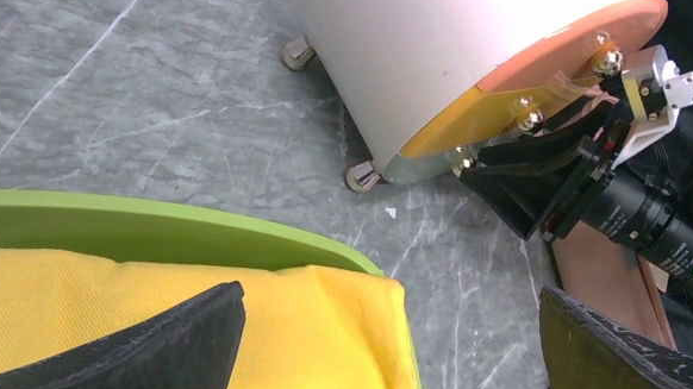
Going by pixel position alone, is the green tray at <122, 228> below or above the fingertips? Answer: above
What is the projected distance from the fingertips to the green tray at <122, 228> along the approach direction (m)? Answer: about 0.078 metres
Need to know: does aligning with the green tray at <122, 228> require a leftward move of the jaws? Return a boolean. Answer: true
